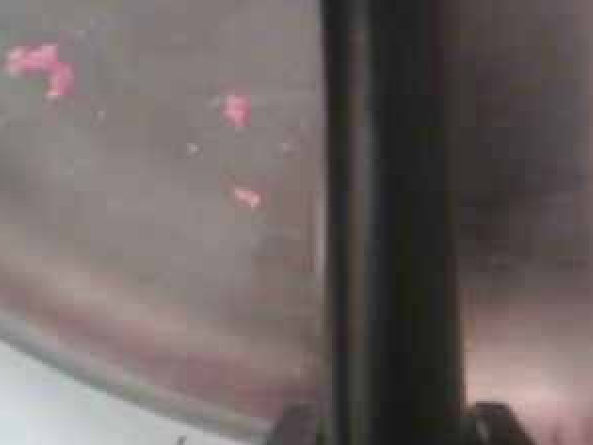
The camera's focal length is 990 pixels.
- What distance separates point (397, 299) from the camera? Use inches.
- About 4.3 inches from the camera.
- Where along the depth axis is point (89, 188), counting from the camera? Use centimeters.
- Close to 13.1 centimeters.
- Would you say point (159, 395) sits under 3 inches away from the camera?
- No
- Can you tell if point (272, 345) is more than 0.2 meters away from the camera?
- No
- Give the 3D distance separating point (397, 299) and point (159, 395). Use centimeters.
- About 4.0 centimeters, straight-line.
